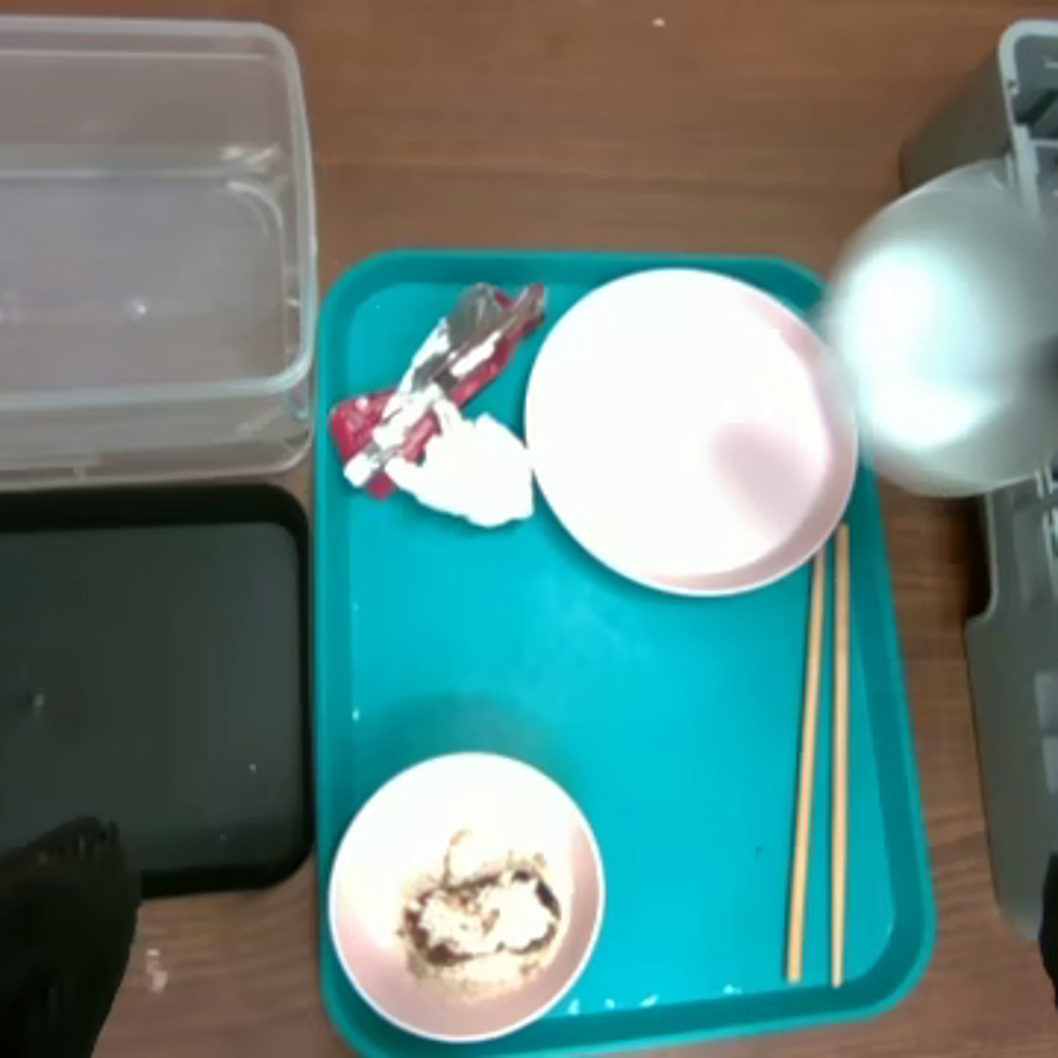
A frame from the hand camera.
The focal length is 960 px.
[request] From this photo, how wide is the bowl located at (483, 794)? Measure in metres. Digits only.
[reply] 0.120
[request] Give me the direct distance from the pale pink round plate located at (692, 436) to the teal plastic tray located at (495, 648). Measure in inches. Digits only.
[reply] 6.3
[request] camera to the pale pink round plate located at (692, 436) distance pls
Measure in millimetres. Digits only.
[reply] 535
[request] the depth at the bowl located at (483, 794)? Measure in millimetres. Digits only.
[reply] 448
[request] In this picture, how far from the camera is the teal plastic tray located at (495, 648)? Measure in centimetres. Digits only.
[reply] 49.4
